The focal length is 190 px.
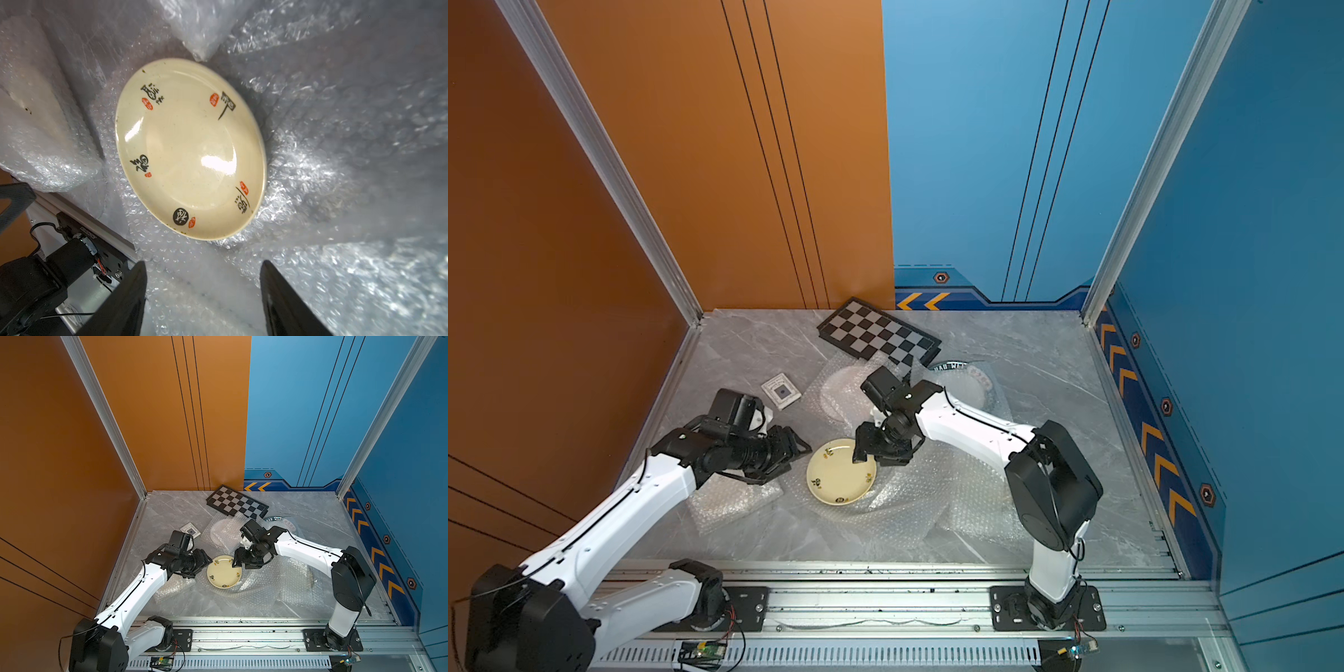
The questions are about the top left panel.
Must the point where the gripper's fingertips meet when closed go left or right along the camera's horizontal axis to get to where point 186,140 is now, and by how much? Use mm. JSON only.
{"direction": "left", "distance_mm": 26}

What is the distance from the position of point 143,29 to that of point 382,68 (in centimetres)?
17.2

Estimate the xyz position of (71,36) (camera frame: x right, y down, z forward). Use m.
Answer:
(-0.168, -0.135, 0.188)

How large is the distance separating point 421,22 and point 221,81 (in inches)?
3.94

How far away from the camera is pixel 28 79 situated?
20.1 cm

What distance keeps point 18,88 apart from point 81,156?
0.384 ft

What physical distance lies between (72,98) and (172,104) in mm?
154

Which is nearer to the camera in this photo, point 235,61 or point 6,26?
point 235,61

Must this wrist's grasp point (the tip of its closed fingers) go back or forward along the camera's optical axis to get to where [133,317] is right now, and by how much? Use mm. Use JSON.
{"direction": "back", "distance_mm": 17}

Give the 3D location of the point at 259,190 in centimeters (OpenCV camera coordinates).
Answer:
(2.6, 1.6, 14.7)

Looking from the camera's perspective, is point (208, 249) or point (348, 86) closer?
point (348, 86)

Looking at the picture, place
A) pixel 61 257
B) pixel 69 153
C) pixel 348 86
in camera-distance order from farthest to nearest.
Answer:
pixel 61 257 → pixel 69 153 → pixel 348 86

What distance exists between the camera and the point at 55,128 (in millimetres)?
205

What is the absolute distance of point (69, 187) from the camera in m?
0.23

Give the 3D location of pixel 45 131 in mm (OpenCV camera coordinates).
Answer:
(-203, -39, 192)

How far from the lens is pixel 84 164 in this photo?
8.42 inches

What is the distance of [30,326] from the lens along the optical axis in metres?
0.25

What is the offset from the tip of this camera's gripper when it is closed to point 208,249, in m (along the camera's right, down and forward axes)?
(-0.010, 0.040, 0.125)

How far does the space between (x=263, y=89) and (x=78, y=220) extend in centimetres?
41.9

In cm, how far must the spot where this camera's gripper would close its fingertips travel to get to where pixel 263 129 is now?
10.0

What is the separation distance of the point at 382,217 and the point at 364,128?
0.194ft

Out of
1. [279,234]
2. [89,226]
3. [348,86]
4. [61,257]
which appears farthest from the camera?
[89,226]

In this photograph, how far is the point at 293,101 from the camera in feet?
0.43

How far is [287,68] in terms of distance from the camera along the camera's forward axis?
0.13m

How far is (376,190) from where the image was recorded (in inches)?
5.27

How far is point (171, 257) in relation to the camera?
0.26 meters

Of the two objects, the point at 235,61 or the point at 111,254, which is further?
the point at 111,254
